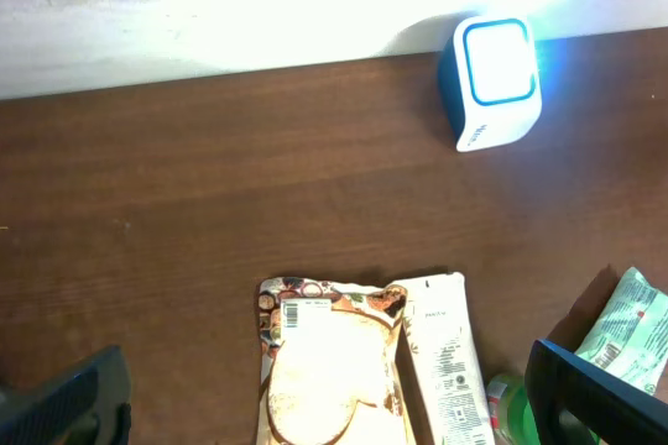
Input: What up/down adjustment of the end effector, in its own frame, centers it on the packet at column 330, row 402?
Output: 0.245 m down
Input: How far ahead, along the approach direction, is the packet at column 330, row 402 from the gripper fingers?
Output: Approx. 0.194 m
